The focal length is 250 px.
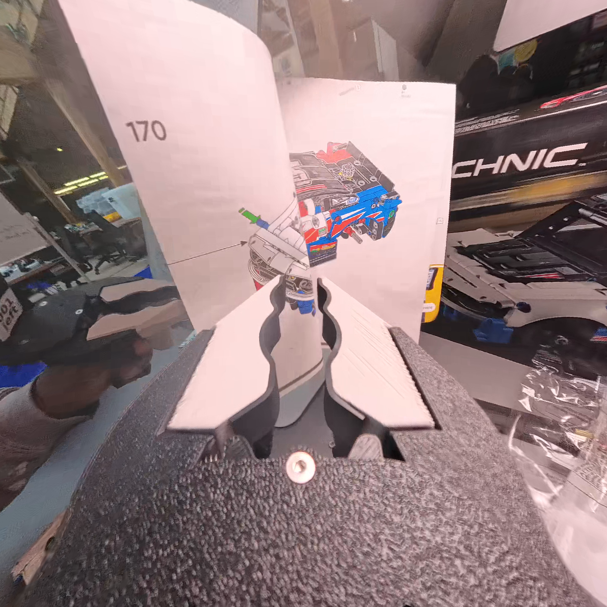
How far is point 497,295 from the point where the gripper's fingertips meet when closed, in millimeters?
237

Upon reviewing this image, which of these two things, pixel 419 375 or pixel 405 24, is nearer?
pixel 419 375

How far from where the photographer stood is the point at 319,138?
0.584ft

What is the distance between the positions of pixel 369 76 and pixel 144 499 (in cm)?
26.2

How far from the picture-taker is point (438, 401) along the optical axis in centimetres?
6.9

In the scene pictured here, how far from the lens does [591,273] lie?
204 mm

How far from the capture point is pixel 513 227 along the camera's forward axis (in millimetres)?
222

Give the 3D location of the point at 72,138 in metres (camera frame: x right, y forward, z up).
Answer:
(-3.998, 4.403, 2.845)

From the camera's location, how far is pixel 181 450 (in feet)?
0.191

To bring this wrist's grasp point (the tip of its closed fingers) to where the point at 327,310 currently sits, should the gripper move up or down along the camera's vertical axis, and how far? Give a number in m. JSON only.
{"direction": "down", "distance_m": 0.017}

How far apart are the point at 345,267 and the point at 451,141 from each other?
0.127 meters

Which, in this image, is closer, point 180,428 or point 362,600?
point 362,600

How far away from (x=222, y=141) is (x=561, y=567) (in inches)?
6.95

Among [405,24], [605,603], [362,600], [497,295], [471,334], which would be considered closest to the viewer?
[362,600]

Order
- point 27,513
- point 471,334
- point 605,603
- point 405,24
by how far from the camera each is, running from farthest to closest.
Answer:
point 27,513
point 471,334
point 405,24
point 605,603

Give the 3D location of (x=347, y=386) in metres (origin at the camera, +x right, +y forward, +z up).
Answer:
(0.013, 0.073, -0.024)

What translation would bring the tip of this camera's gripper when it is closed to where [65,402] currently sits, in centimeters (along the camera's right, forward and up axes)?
(-24.0, 10.5, -11.5)

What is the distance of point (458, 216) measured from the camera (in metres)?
0.247

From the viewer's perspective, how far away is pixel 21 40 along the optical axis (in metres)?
3.537

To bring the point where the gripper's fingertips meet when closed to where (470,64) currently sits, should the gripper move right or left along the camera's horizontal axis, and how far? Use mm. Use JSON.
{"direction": "right", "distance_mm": 134}

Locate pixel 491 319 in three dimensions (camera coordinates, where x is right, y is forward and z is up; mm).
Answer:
(217, 294, -18)

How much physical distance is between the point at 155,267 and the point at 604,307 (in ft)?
1.716

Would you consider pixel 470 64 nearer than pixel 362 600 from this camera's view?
No

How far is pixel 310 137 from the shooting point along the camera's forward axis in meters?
0.178

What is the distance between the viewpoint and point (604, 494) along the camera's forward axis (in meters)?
0.174

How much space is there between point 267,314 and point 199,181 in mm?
82
